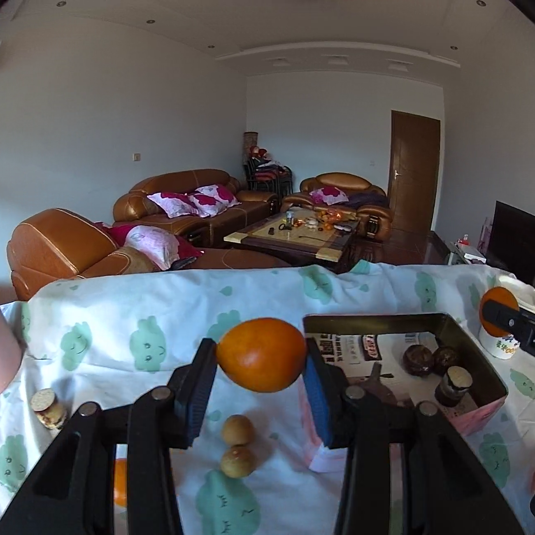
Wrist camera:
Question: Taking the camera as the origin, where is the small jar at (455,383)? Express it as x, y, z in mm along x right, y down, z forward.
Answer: (189, 98, 170)

